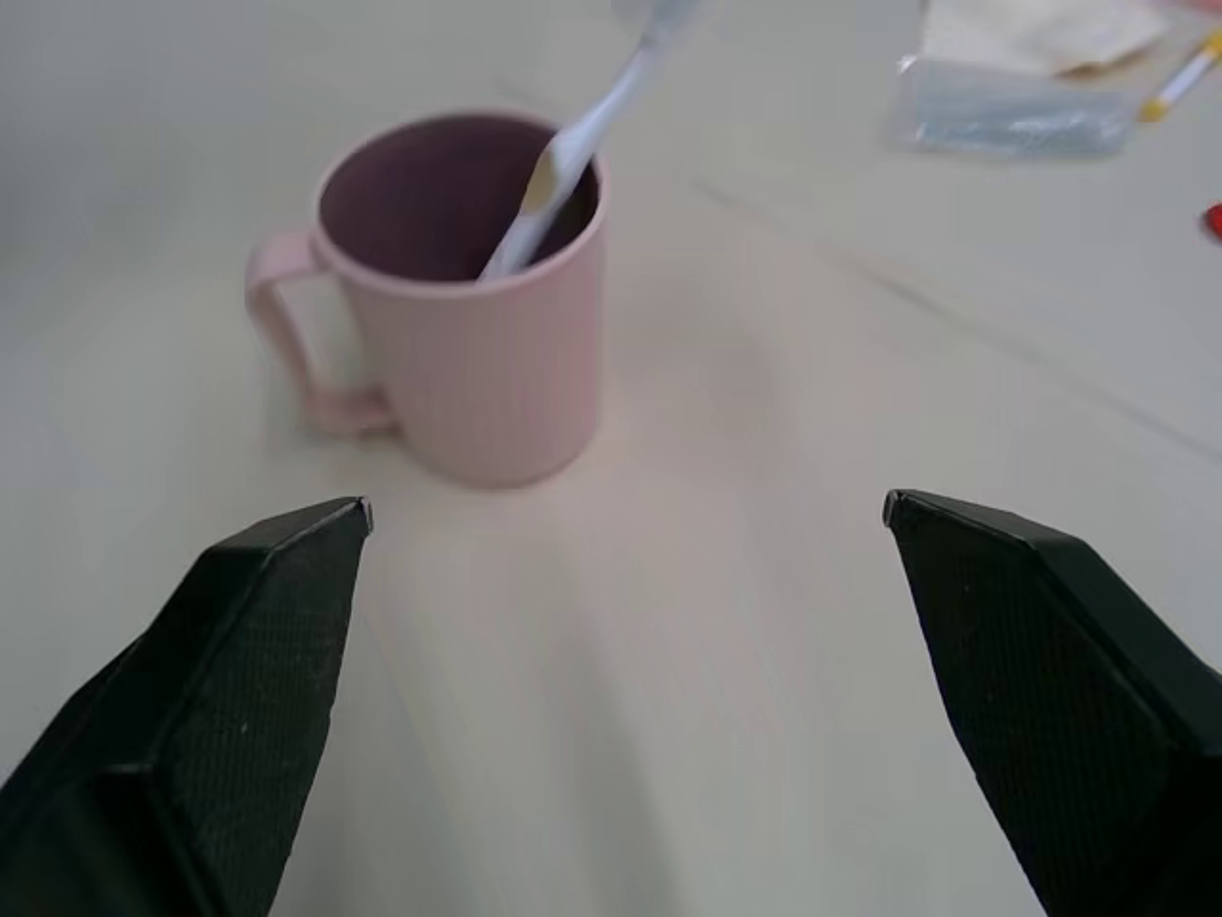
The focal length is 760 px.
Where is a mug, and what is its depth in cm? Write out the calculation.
Position in the image: (485, 367)
Edge pixels: (246, 293), (599, 304)
Apparent size = sqrt((599 - 246)**2 + (304 - 293)**2) = 353 px
Actual size ~ 10.1 cm
Distance from the camera = focal length * actual size / apparent size = 760 * 10.1 / 353 = 21.7 cm
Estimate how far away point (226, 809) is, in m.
0.062
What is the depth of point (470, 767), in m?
0.215
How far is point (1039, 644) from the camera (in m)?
0.070
